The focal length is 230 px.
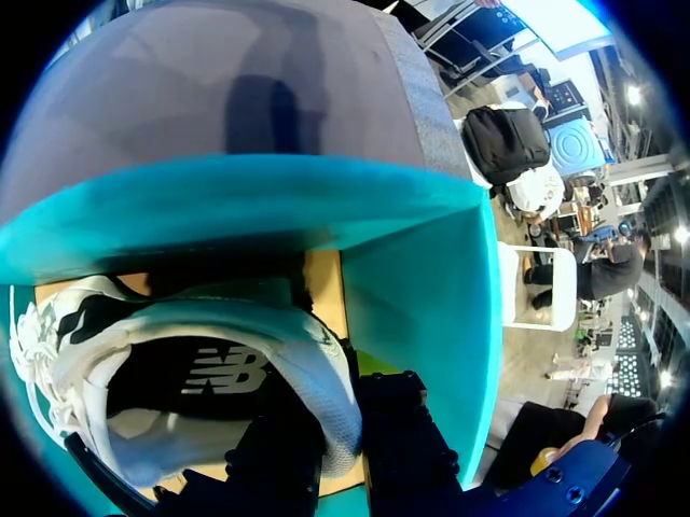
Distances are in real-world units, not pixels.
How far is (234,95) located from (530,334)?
321.4 cm

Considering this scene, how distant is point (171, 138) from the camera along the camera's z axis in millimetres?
141

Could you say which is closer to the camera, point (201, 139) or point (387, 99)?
point (201, 139)

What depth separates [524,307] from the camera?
186.4 centimetres

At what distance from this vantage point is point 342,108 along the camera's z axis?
8.47 inches

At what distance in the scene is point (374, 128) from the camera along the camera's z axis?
23.0 cm

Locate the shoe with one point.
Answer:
[217, 357]

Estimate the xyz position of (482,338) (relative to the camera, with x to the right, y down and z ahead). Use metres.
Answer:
(0.055, 0.030, 0.075)

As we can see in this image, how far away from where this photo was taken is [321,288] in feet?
0.608

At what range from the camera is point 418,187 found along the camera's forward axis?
0.061 metres

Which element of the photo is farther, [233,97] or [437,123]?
[437,123]

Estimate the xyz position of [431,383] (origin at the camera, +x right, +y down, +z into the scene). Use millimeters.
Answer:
(47, 64, 102)

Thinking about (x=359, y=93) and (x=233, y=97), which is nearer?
(x=233, y=97)

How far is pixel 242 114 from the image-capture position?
17.0cm

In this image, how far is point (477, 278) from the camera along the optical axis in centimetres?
7.7

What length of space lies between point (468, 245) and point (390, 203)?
0.038 meters

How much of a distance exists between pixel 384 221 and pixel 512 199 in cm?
226.0

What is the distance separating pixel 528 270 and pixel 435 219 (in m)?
2.579

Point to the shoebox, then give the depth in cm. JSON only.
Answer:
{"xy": [421, 280], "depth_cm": 10.8}
